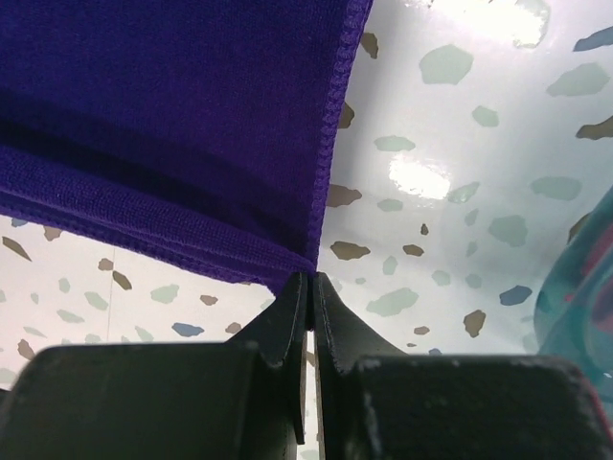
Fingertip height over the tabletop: 0.043 meters.
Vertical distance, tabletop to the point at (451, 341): 0.000 meters.
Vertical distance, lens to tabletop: 0.162 meters.
